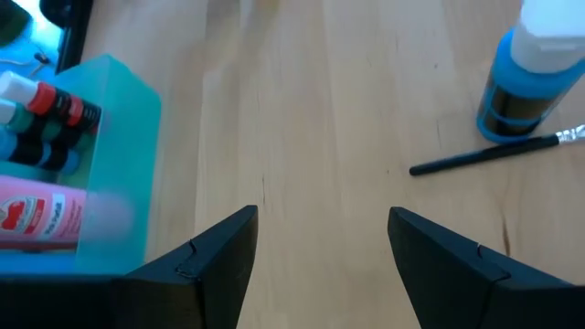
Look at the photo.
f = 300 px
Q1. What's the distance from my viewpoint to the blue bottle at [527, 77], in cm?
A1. 12.4 centimeters.

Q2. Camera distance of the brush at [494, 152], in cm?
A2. 18.4 centimeters.

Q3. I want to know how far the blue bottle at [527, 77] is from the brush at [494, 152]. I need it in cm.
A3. 7.1 centimeters.

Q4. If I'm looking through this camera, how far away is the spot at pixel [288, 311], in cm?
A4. 21.6 centimeters.

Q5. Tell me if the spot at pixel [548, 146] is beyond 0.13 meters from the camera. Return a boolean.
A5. True

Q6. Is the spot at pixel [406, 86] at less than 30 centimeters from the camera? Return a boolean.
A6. True

